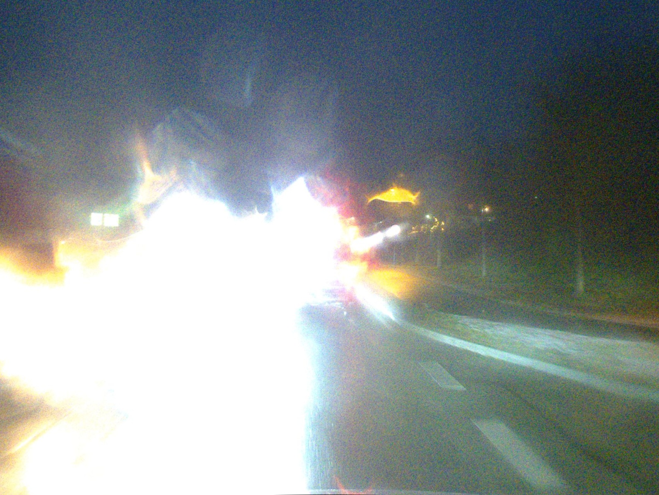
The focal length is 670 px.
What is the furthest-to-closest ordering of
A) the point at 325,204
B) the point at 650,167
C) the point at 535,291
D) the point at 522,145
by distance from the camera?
the point at 650,167 → the point at 535,291 → the point at 522,145 → the point at 325,204

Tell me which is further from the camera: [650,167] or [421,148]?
[421,148]

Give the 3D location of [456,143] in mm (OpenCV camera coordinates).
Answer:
(8114, -6335, 42578)

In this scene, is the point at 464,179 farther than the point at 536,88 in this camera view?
Yes

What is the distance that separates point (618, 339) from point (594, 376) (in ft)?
9.38

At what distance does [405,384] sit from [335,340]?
3406mm

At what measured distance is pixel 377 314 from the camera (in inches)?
595

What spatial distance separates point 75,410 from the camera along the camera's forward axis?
6.37 metres

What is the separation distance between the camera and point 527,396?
7.00 m

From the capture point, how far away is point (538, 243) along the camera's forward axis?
3229 centimetres

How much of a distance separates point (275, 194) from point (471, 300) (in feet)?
23.0

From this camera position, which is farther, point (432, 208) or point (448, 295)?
point (432, 208)

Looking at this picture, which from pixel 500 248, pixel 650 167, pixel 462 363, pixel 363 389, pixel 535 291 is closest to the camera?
pixel 363 389

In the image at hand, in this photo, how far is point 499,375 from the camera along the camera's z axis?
8.15m

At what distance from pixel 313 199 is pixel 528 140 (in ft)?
26.6

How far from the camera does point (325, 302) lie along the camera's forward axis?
12973 millimetres

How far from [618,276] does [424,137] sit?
22175 mm

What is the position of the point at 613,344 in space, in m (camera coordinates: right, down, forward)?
(4.06, 1.32, 9.55)

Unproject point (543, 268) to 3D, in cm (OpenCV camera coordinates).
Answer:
(911, 87, 2838)

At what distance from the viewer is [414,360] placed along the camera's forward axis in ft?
29.6

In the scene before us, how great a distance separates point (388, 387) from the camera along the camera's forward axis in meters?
7.36

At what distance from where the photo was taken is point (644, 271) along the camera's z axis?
69.1ft

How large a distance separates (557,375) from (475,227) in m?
22.4
